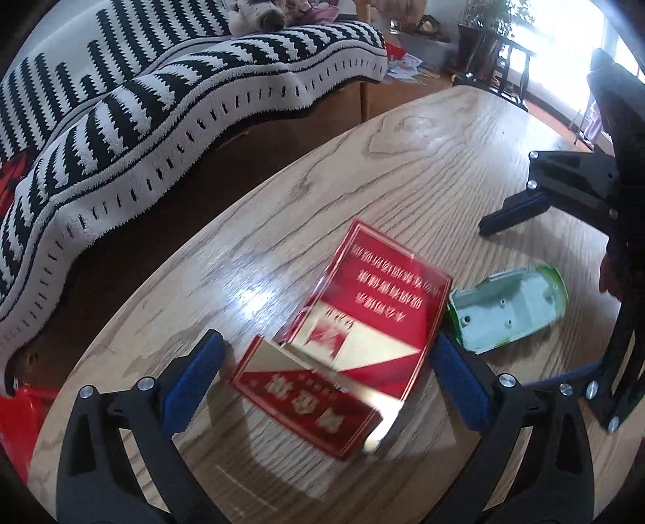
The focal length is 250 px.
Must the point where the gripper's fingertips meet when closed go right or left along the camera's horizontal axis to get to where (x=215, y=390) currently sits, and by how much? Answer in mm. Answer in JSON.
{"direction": "left", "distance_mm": 52}

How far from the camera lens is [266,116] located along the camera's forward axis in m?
0.489

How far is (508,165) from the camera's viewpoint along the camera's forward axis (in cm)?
18.7

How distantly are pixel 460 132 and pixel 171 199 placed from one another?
510 millimetres

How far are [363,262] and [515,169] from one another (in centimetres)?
21.8

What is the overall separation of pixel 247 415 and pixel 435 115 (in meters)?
0.322

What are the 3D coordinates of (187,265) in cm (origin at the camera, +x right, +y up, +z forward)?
(-8.3, -0.2, 13.6)

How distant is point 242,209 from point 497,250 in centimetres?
17.5

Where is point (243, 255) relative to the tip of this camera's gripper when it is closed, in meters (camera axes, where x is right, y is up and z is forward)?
(-0.046, 0.038, 0.008)

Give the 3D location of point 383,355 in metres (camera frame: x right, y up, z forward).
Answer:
(0.023, -0.036, 0.088)

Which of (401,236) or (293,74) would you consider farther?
(293,74)

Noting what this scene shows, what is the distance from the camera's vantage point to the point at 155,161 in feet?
1.177

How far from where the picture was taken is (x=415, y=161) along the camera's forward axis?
0.181 metres

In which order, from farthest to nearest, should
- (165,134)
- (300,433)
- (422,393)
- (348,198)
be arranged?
(165,134), (348,198), (422,393), (300,433)

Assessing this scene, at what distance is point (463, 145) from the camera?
0.198 m

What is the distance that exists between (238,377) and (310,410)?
0.100 ft

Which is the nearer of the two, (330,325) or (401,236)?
(330,325)

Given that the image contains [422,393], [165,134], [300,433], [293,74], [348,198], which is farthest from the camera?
[293,74]

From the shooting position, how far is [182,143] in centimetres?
38.3

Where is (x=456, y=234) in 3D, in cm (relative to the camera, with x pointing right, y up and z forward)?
(8.6, 1.8, 14.4)

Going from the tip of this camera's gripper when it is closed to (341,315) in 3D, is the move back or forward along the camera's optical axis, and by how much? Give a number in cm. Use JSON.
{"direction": "back", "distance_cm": 3.4}

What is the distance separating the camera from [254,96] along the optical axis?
43.8 centimetres

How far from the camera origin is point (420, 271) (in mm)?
101

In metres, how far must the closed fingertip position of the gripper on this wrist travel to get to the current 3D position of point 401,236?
0.070

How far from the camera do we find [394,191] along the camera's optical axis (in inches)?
6.40

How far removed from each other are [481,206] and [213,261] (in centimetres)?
19.0

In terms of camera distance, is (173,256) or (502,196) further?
(502,196)
